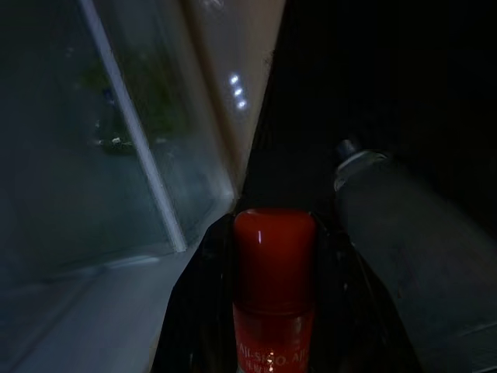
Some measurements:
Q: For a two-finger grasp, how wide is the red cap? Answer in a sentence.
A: To grasp the red cap, the gripper must open about 2.0 centimeters.
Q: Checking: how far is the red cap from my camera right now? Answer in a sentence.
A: Looking through the camera, the red cap is about 8.5 centimeters away.
